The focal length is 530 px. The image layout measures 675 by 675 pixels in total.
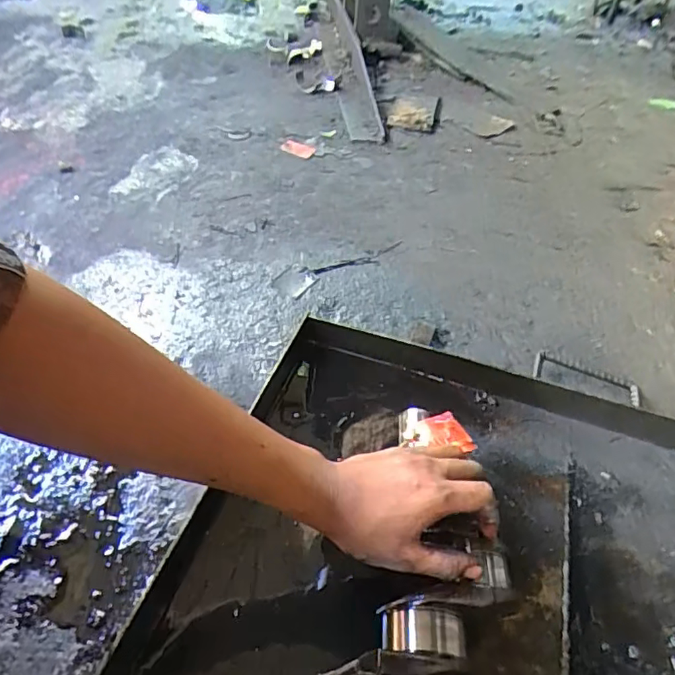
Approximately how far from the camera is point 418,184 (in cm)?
101.3

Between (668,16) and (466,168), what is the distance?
1324mm

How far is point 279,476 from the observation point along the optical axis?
34.9 centimetres

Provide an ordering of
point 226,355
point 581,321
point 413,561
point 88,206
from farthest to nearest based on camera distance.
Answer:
1. point 88,206
2. point 581,321
3. point 226,355
4. point 413,561

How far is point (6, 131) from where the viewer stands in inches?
43.30

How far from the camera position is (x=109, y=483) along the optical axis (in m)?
0.552

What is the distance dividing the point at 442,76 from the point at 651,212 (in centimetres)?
59.5

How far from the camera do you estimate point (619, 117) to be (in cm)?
126.0

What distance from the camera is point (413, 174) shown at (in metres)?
1.032

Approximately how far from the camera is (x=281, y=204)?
3.112 feet

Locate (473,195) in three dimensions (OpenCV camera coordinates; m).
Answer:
(0.254, -0.266, 0.986)

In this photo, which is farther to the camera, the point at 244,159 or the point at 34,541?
the point at 244,159

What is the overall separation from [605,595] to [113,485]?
0.498 meters

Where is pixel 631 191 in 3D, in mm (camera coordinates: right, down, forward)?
(581, -289, 1042)

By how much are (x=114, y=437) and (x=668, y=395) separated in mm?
688

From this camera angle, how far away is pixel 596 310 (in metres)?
0.780

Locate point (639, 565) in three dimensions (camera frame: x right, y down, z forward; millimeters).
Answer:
(299, 225, 521)

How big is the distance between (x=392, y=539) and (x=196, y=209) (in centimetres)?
72.5

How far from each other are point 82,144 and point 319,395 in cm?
75.8

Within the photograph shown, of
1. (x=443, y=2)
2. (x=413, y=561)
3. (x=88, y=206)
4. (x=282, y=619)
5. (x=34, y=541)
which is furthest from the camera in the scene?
(x=443, y=2)

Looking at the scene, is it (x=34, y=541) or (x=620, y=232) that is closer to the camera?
(x=34, y=541)

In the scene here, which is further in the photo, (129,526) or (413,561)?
(129,526)

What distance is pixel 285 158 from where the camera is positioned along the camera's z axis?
1069mm
